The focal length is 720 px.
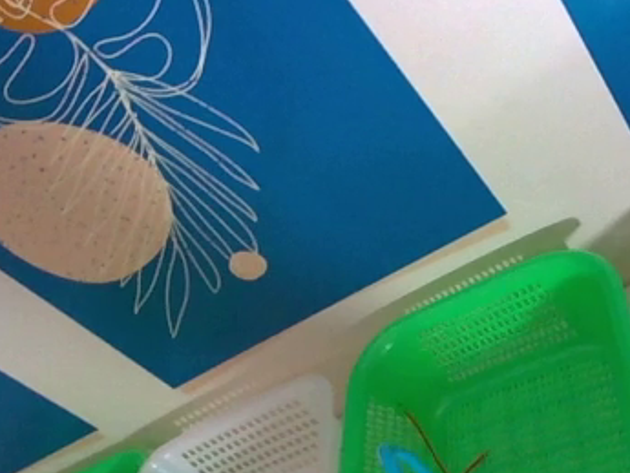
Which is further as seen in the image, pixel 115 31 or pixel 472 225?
pixel 472 225

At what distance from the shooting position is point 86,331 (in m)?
0.750

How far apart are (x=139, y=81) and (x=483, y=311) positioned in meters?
0.344

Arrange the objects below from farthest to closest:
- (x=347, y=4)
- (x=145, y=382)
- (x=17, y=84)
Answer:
(x=145, y=382) > (x=17, y=84) > (x=347, y=4)

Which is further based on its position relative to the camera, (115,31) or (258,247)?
(258,247)

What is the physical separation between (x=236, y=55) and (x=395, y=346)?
0.969 ft

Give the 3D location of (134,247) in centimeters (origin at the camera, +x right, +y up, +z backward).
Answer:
(-16.2, -1.1, -67.4)

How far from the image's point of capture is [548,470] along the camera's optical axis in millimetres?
569

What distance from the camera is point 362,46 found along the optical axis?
0.534m

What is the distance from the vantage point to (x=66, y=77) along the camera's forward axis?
568 mm

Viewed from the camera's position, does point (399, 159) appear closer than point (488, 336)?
Yes

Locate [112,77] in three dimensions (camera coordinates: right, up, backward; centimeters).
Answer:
(-15.0, 11.8, -56.6)

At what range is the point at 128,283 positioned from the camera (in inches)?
27.68

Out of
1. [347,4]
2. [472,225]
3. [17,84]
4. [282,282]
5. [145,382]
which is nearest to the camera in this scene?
[347,4]

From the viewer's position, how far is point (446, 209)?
0.625 metres

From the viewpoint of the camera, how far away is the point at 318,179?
0.613 m

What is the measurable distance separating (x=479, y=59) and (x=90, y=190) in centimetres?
34.1

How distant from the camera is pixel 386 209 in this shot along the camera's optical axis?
629 millimetres

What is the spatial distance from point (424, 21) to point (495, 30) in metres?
0.052

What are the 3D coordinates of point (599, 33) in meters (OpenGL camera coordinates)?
(0.209, 0.149, -0.513)

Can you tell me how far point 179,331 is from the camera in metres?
0.744

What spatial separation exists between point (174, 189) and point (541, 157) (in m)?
0.310

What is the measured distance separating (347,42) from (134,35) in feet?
0.505
